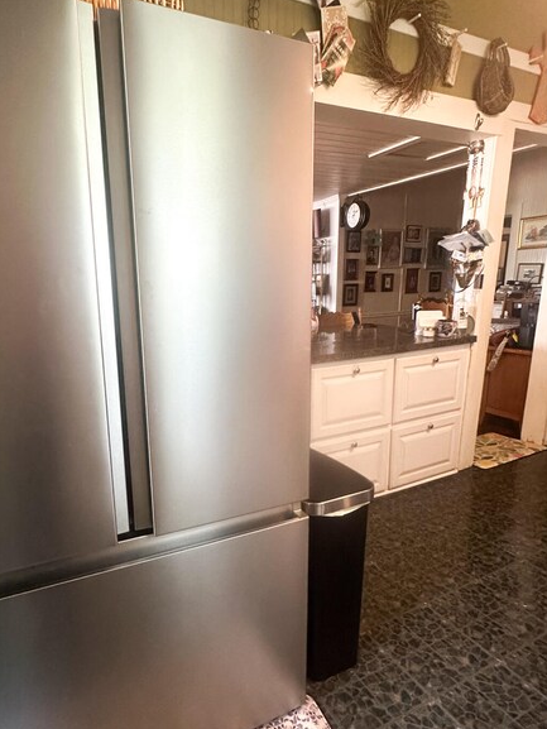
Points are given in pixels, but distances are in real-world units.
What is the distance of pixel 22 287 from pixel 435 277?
6.39m

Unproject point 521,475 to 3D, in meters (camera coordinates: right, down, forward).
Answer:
(1.62, 0.75, 3.00)

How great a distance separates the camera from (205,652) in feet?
3.52

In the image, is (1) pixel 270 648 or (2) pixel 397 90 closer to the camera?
(1) pixel 270 648

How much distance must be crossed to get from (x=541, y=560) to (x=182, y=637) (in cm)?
185

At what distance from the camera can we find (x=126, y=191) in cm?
86

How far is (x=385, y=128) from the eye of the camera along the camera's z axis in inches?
96.4

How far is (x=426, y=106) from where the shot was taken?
2.31m

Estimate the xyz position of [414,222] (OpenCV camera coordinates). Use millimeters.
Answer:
(1860, -1878, 6143)

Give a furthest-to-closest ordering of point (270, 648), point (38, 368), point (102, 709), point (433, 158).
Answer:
point (433, 158) > point (270, 648) > point (102, 709) > point (38, 368)

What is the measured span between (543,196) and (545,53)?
2554 millimetres

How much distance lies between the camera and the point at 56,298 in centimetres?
81

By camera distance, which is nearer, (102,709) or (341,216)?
(102,709)

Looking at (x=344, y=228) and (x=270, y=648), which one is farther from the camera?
(x=344, y=228)

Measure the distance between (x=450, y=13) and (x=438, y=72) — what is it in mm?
285

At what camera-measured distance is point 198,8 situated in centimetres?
167

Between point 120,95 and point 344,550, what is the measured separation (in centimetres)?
132

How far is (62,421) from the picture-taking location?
840 mm

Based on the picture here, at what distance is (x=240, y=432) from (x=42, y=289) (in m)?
0.53

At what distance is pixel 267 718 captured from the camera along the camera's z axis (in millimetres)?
1244

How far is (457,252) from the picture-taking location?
110 inches

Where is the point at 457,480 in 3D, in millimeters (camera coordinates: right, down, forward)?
(1177, 766, 2904)

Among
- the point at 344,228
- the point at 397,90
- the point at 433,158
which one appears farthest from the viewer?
the point at 344,228
